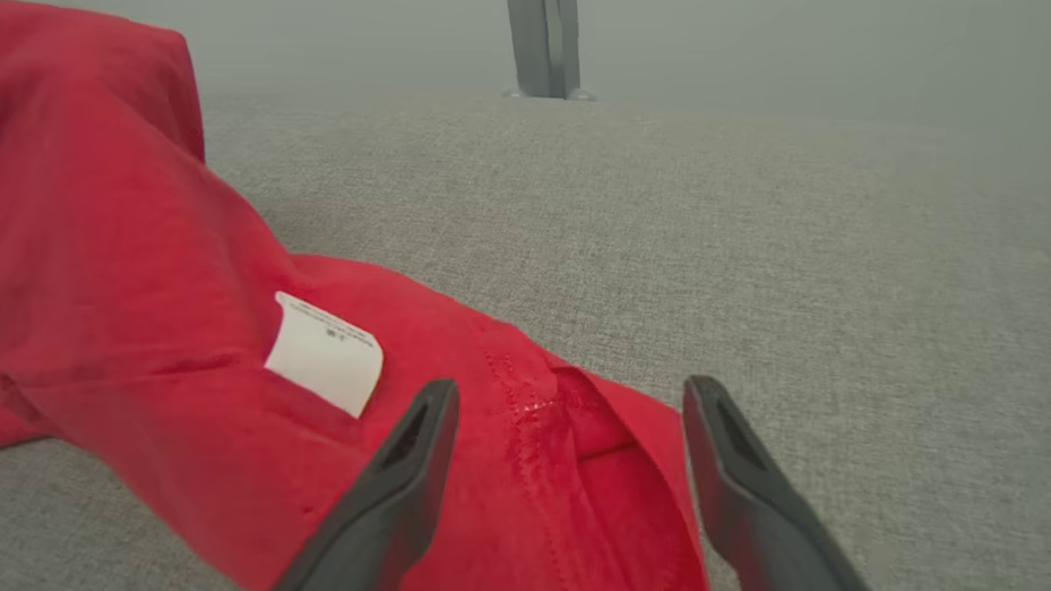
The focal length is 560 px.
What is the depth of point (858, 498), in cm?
14.8
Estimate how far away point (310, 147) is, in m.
0.305
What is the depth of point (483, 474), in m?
0.132
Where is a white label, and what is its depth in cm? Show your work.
Pixel: (325, 352)
Opposite edges: (278, 331), (377, 383)
Apparent span = sqrt((377 - 278)^2 + (383 - 331)^2) = 112 px
True span ≈ 2.4 cm
Distance = focal length * true span / apparent span = 560 * 2.4 / 112 = 12.0 cm
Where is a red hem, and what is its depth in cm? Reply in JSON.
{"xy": [609, 504], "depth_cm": 14.6}
